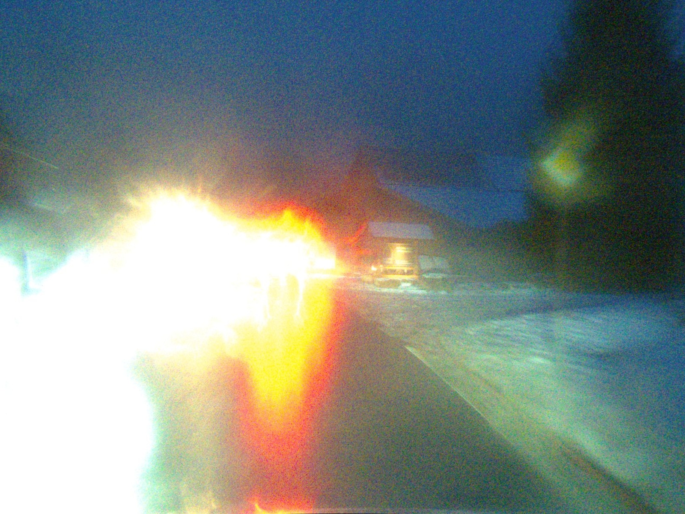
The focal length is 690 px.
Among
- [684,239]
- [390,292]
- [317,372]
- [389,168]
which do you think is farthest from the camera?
[389,168]

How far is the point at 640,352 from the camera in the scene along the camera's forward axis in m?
12.4

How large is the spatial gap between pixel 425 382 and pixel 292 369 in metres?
1.86

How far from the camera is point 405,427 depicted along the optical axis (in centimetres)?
608

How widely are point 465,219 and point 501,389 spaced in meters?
28.1

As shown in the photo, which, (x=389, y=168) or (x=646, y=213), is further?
(x=389, y=168)

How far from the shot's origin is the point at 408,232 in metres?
31.6

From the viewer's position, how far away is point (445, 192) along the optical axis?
1762 inches

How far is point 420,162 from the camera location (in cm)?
4974

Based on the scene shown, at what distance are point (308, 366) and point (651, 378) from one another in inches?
176

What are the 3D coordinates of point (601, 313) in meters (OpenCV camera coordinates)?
(5.95, 1.24, 15.89)

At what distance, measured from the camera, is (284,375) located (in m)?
8.47

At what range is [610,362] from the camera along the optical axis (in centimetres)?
1068

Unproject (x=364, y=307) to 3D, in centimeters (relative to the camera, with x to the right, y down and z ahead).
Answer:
(59, 129, 1846)

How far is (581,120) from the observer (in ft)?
87.6

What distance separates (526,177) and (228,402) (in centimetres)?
438

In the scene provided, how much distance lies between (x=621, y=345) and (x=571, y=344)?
1.83 meters

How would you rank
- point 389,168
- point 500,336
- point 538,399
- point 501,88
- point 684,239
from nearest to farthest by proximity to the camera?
point 538,399
point 501,88
point 500,336
point 684,239
point 389,168

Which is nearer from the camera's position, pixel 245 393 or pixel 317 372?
pixel 245 393

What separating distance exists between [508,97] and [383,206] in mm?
38962

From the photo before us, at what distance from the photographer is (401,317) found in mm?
15740

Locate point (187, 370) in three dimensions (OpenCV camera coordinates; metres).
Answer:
(-1.99, 1.38, 8.86)

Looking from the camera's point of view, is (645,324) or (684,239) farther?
(684,239)
